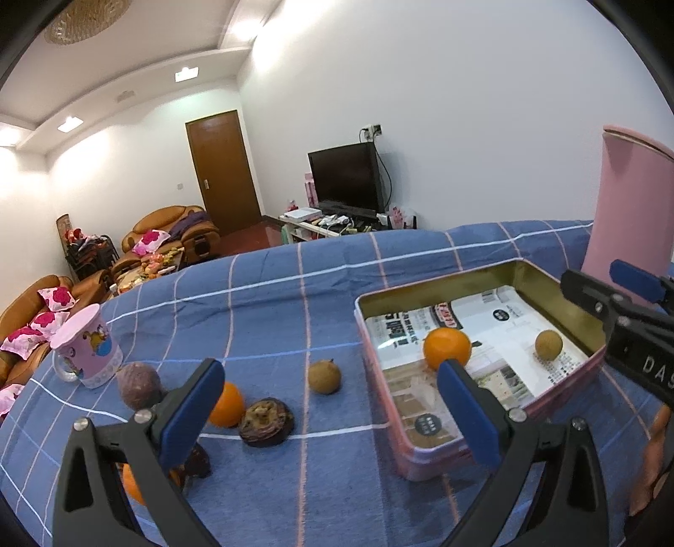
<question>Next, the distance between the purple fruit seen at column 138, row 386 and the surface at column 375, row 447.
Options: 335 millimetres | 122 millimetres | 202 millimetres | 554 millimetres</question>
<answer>202 millimetres</answer>
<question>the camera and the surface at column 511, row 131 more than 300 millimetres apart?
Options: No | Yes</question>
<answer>Yes</answer>
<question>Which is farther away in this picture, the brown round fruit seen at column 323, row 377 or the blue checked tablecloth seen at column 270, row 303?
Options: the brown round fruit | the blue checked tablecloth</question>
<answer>the blue checked tablecloth</answer>
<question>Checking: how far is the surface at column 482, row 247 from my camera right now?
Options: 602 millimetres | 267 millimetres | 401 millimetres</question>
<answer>267 millimetres</answer>
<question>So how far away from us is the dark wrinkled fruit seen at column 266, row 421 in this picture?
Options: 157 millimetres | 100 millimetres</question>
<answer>157 millimetres</answer>
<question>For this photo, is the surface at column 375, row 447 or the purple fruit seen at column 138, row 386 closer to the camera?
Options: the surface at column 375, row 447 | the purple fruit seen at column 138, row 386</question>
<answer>the surface at column 375, row 447</answer>
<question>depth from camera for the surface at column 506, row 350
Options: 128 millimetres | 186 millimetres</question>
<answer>186 millimetres</answer>
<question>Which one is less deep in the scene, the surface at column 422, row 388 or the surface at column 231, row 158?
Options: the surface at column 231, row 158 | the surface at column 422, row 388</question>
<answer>the surface at column 422, row 388</answer>
